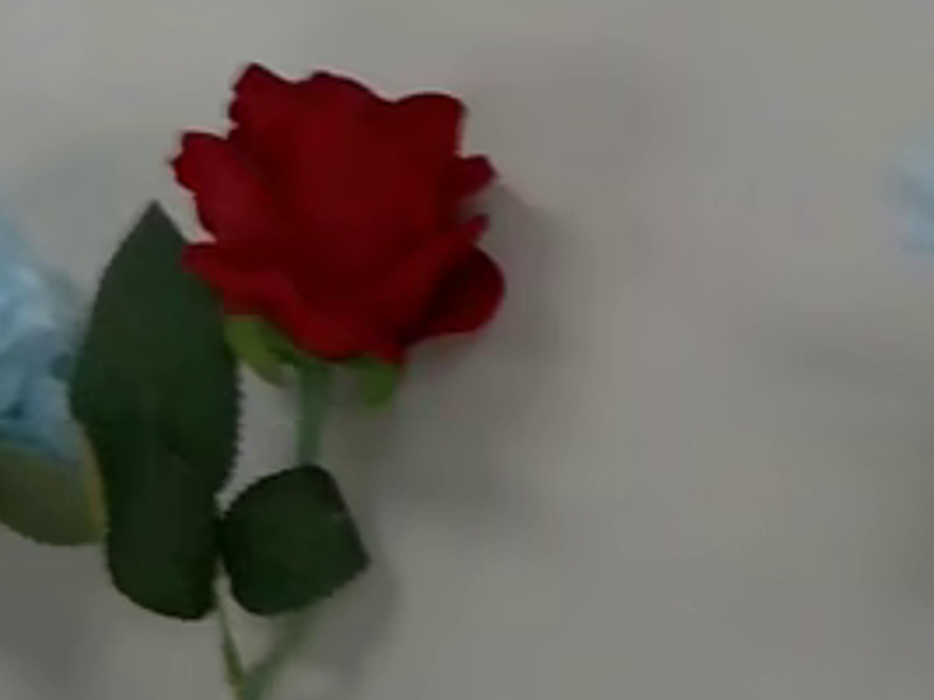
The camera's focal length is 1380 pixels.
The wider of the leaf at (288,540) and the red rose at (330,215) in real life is the red rose.
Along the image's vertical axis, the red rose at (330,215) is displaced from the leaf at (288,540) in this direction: up.
